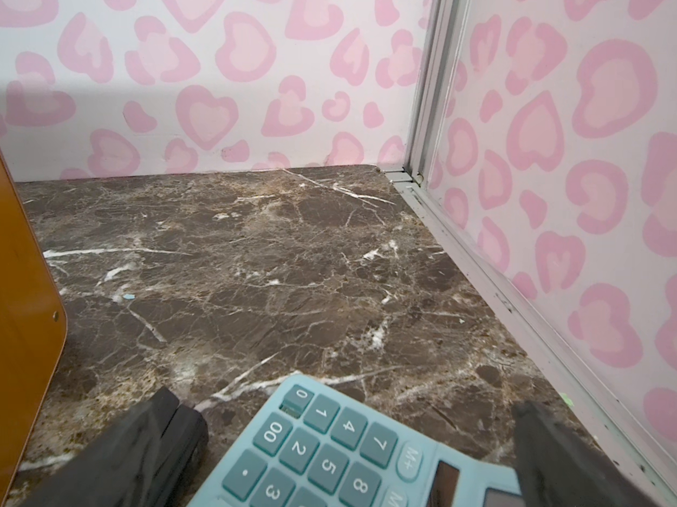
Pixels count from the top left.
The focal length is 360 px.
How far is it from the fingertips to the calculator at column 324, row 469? 9.9cm
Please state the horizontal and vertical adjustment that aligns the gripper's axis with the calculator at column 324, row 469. left 0.5cm, down 9.0cm
